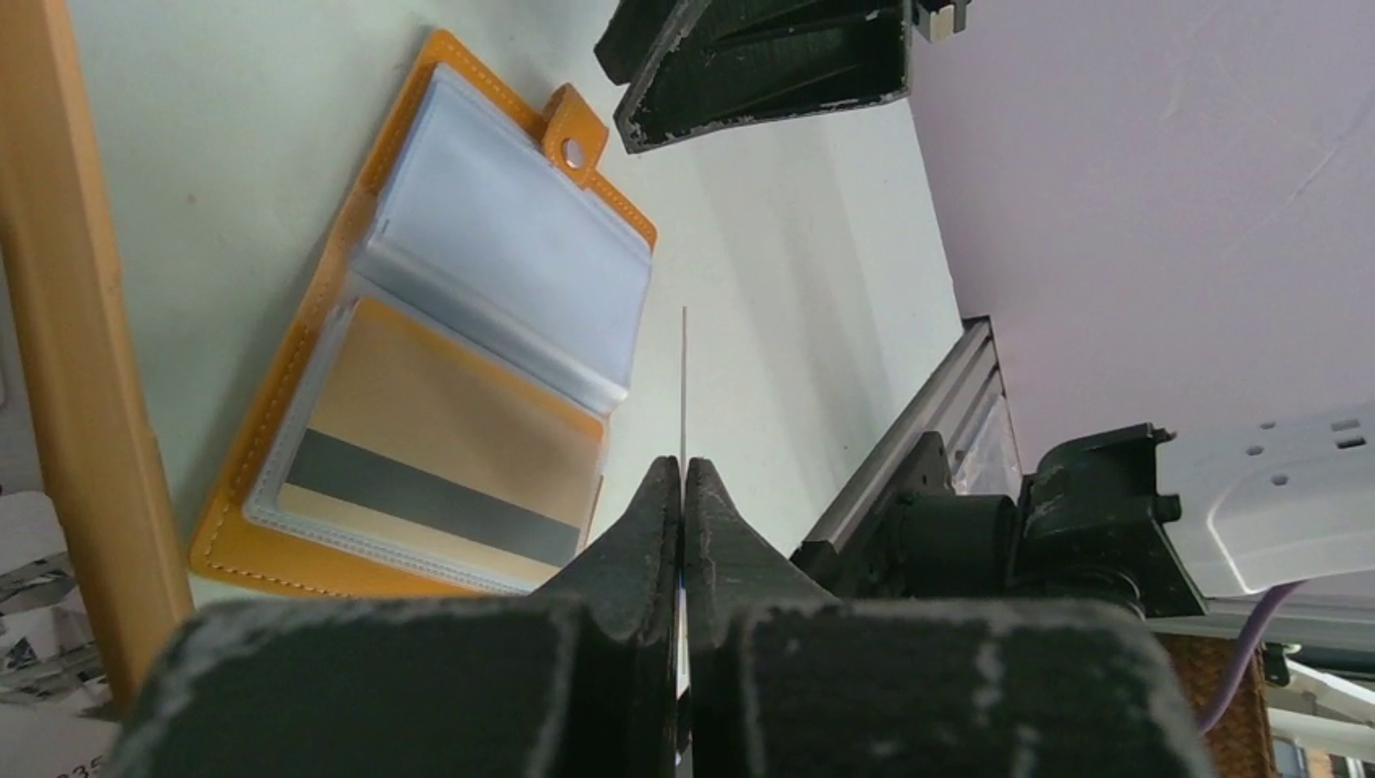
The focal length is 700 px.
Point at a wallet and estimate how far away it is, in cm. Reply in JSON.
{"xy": [407, 485], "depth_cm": 17.3}
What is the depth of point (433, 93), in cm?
19.3
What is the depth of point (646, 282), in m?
0.251
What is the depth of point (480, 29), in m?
0.220
